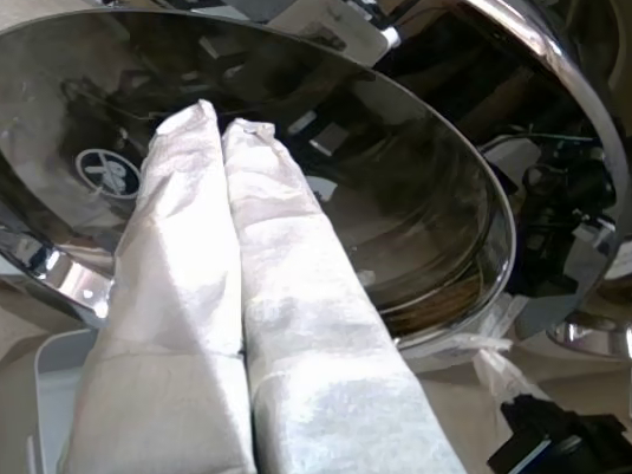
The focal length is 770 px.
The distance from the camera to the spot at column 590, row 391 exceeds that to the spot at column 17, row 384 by 76.5 centimetres.
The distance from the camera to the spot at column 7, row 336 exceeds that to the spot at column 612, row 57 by 45.9 centimetres.
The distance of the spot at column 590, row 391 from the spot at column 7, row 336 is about 105.1 centimetres.
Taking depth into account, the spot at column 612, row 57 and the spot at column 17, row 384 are 61.9 centimetres apart.
